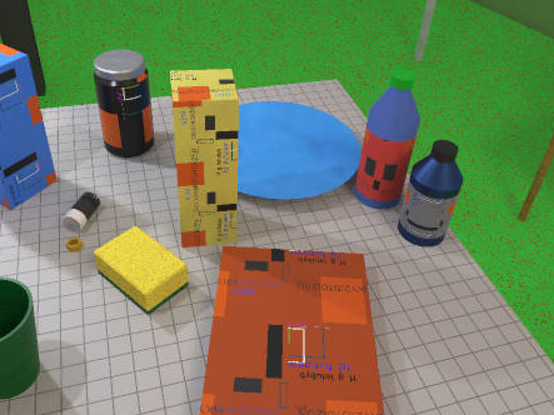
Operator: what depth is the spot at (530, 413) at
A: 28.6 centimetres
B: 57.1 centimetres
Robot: B
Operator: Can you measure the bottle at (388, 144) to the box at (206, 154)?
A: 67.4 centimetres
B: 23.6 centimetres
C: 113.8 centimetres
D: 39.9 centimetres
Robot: B
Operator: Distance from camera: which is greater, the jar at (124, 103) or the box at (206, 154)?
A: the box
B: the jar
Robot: B
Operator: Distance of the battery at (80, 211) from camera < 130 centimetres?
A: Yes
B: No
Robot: A
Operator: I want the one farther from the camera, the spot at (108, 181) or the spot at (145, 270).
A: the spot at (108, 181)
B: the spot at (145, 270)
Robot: A
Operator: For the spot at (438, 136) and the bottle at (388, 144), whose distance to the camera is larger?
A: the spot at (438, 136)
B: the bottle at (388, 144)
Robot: A
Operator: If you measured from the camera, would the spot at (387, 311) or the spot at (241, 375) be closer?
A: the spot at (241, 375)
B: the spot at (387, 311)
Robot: A
